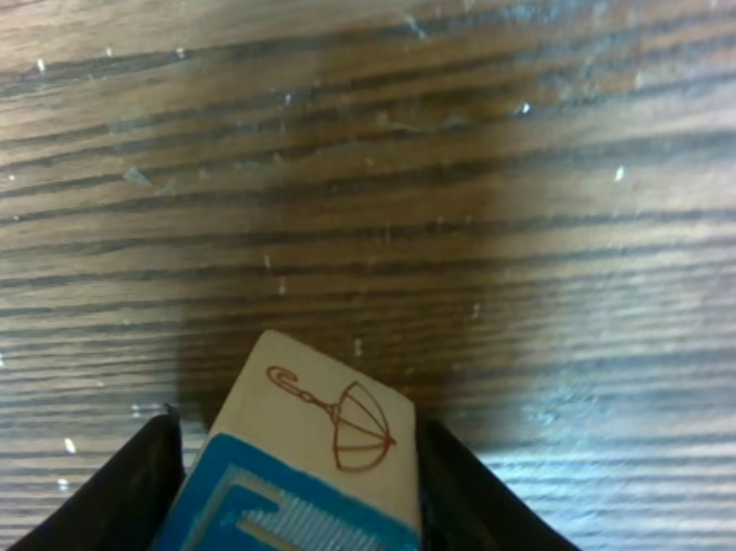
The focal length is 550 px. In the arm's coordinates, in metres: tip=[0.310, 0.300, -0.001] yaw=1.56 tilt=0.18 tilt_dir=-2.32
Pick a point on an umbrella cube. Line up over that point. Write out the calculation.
Umbrella cube: at (325, 409)
Going straight down, the gripper lands at: (309, 446)
Offset right in the image ≈ 0.003 m
Offset up in the image ≈ 0.012 m
Image right, in the arm's axes = (cos(yaw), sin(yaw)) = (cos(1.56), sin(1.56)) = (0.011, 1.000)
Image up, in the arm's axes = (-sin(yaw), cos(yaw)) = (-1.000, 0.011)
Move = offset right × image right + offset up × image up = 0.003 × (0.011, 1.000) + 0.012 × (-1.000, 0.011) = (-0.012, 0.003) m
New position = tip + move = (0.310, 0.300) + (-0.012, 0.003) = (0.298, 0.303) m
Length of the move = √((-0.012)² + 0.003²) = 0.012 m
Lined up to begin with (within 0.02 m)? 0.012 < 0.02, so yes
